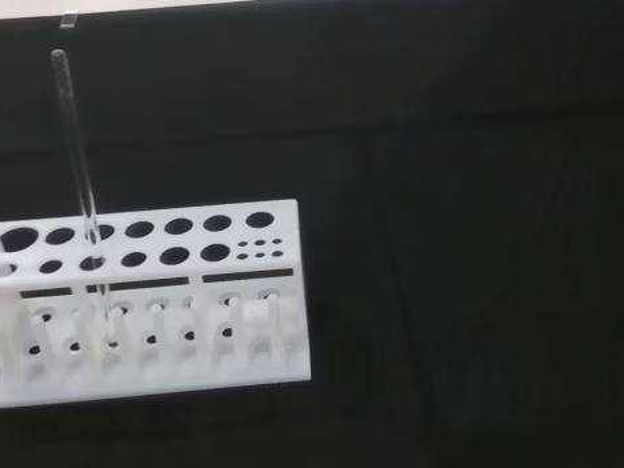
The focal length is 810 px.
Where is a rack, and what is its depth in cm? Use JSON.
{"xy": [144, 302], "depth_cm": 63.6}
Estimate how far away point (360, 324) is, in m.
0.638
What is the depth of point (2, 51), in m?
1.029
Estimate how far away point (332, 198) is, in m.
0.769
